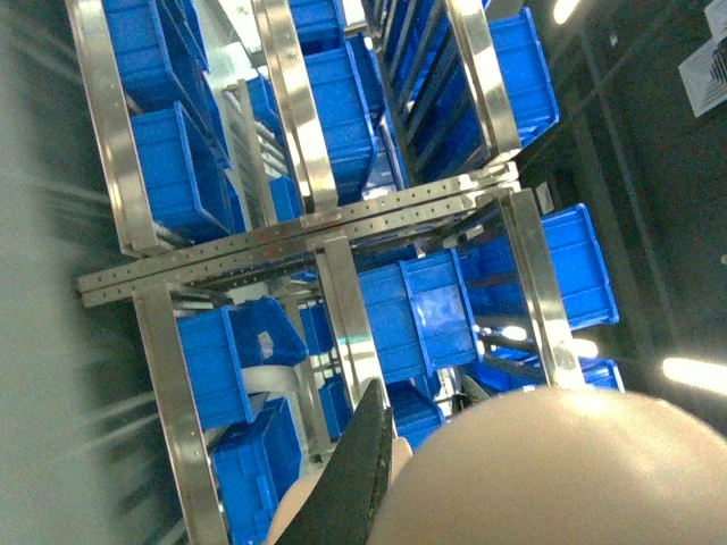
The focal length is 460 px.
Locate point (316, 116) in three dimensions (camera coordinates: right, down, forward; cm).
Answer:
(-16.7, -49.4, 134.3)

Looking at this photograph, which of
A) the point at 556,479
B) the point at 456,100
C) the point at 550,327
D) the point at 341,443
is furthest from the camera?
the point at 456,100

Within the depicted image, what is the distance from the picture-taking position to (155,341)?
1.326 meters

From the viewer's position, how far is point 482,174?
4.680ft

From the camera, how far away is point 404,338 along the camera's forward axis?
1358 mm

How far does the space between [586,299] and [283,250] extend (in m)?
0.927

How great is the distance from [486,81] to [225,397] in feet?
3.911

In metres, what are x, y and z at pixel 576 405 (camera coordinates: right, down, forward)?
(0.029, 0.017, 0.065)

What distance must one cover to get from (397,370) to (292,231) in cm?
54.6

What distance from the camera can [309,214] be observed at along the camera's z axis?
1.441 m

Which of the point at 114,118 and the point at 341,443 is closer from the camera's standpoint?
the point at 341,443

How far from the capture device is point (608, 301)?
1.303 m

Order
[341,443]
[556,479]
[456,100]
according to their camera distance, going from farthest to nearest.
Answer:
1. [456,100]
2. [341,443]
3. [556,479]

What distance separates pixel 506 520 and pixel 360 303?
4.173 ft

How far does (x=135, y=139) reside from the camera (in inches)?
54.48

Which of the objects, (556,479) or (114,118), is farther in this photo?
(114,118)

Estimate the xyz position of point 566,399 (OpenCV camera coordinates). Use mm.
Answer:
(28, 17, 66)

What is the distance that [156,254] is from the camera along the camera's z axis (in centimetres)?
145.8

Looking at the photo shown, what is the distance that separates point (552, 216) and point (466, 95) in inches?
18.49

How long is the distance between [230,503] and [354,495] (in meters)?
1.556

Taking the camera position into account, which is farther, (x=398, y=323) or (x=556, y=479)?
(x=398, y=323)

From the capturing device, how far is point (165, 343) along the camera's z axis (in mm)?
1327

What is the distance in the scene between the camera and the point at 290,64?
135.4 cm
